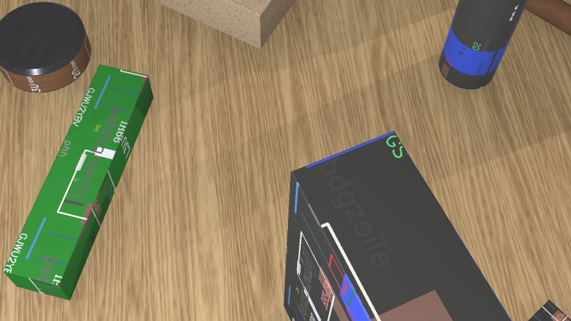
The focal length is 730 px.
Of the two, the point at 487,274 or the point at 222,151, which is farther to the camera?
the point at 222,151

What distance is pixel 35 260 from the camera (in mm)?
560

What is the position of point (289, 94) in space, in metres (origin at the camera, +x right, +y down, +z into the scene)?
(0.003, -0.061, 0.682)

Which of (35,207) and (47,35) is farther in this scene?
(47,35)

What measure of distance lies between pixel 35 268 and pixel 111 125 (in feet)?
0.443

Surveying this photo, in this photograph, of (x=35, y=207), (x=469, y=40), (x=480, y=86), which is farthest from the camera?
(x=480, y=86)

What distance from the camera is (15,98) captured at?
674 mm

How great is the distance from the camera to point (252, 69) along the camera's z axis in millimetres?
695

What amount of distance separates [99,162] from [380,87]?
265 mm

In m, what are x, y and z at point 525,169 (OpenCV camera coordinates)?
(0.212, 0.008, 0.648)

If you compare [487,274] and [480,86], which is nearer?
[487,274]

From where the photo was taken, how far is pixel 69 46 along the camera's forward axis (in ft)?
2.166

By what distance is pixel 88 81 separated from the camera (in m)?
0.685

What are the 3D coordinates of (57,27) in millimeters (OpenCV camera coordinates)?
(-209, -122, 671)

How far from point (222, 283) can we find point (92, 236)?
114 millimetres

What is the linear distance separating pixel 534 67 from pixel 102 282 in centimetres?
44.3

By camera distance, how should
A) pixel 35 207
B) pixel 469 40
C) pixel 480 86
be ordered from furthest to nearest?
1. pixel 480 86
2. pixel 469 40
3. pixel 35 207

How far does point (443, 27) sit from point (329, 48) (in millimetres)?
117

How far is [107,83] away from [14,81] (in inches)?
3.66

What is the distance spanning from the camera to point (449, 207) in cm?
62.9

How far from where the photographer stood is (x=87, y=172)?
59.7 centimetres

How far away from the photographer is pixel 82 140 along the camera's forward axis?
0.611 m

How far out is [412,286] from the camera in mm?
355
